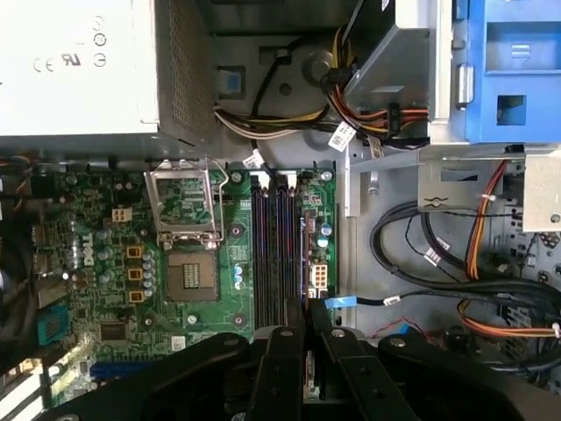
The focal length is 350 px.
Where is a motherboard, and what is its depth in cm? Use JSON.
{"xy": [146, 297], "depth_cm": 28.4}
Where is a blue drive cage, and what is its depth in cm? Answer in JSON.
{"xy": [513, 44], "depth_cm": 12.6}
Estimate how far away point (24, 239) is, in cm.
22.4
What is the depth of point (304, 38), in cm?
27.6
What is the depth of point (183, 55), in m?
0.171
